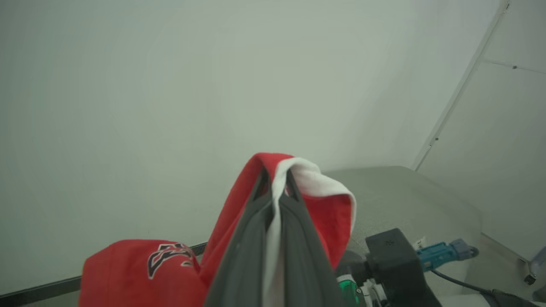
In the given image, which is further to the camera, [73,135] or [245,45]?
[245,45]

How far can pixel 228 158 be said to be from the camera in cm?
60.6

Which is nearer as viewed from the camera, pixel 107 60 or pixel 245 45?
pixel 107 60

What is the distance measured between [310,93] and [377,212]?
439 mm

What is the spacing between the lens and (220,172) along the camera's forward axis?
61.3cm

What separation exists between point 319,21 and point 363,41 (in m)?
0.21

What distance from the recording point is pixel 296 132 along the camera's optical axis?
0.71 m

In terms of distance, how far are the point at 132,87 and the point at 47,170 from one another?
22.8cm

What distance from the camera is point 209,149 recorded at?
55.4cm

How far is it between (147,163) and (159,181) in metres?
0.06

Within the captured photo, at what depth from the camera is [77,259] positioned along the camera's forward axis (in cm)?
48.6

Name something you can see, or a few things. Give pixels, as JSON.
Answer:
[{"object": "shorts", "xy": [328, 209]}, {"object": "jersey", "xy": [141, 272]}]

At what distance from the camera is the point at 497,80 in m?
0.95

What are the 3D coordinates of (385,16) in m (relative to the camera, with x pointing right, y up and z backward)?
(0.366, 0.483, -0.657)

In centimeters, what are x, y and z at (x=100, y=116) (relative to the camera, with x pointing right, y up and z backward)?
(-33.4, 8.9, -37.9)

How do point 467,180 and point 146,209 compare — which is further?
point 467,180

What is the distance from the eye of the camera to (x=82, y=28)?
30.7cm

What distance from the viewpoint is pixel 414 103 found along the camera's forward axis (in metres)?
1.11
